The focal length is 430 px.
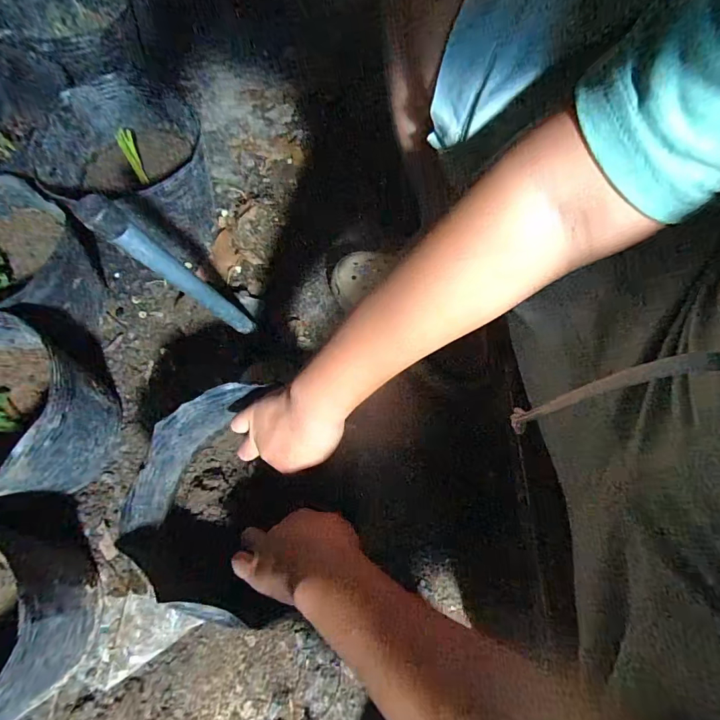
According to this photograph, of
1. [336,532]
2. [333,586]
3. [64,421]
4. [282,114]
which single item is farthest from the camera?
[282,114]

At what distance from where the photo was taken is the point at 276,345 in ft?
1.870

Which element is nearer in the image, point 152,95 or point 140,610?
point 140,610

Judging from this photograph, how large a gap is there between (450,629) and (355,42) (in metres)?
0.932

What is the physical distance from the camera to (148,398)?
0.550 metres

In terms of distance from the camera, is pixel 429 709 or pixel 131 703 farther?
pixel 131 703

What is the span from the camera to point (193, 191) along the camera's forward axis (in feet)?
1.748

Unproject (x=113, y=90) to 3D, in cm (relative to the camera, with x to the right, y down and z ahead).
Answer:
(-31.8, -34.8, 55.2)

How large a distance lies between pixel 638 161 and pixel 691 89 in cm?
2.6

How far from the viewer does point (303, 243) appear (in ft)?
2.080

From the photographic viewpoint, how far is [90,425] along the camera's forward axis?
0.454 metres

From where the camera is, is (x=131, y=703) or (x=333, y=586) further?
(x=131, y=703)

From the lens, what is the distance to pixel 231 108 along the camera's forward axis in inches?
29.07

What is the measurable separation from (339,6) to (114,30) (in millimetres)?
382

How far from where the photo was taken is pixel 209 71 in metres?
0.754

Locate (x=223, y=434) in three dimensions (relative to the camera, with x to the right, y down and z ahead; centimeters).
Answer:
(-14.5, 7.9, 45.5)

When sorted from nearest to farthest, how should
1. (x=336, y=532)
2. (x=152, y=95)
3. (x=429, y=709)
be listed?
1. (x=429, y=709)
2. (x=336, y=532)
3. (x=152, y=95)

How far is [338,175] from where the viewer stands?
0.697 m

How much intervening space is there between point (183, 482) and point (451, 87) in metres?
0.410

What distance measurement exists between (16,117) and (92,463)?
0.502 metres

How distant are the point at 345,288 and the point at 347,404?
0.273 metres

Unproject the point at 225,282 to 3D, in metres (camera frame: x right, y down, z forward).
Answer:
(-0.193, -0.111, 0.610)

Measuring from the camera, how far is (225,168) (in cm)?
68.9
